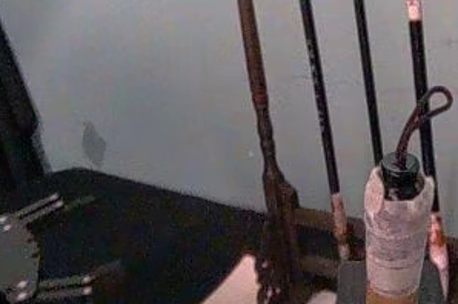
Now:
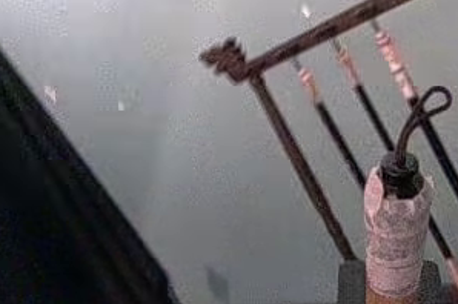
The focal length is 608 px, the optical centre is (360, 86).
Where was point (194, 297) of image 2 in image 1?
[62, 148]
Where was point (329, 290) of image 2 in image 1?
[217, 186]
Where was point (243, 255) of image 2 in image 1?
[135, 123]
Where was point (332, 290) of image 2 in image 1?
[220, 187]
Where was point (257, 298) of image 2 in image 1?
[134, 170]
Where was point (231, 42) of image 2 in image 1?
out of view
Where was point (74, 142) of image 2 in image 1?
out of view
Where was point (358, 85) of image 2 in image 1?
out of view
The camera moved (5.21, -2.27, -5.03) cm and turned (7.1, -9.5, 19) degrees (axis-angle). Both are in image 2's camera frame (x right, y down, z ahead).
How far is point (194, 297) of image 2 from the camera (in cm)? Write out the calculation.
Match in image 1: (62, 148)
Lens distortion: small
Corrected for the turn = (62, 148) rotated by (-7.1, 9.5, -19) degrees = (217, 294)
Disparity in x = 217 - 194 = 23 px
Pixels from centre = 217 - 360 = -143 px
Depth = (focal length * move right - pixels from centre * move ahead) / disparity = (608 * 5.21 - (-143) * (-5.03)) / 23 = (3167.68 - 719.29) / 23 = 2448.39 / 23 = 106.5 cm
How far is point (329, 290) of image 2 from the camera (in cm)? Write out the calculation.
Match in image 1: (217, 186)
Lens distortion: small
Corrected for the turn = (217, 186) rotated by (-7.1, 9.5, -19) degrees = (369, 287)
Disparity in x = 369 - 329 = 40 px
Pixels from centre = 369 - 360 = 9 px
Depth = (focal length * move right - pixels from centre * move ahead) / disparity = (608 * 5.21 - 9 * (-5.03)) / 40 = (3167.68 - (-45.27)) / 40 = 3212.95 / 40 = 80.3 cm
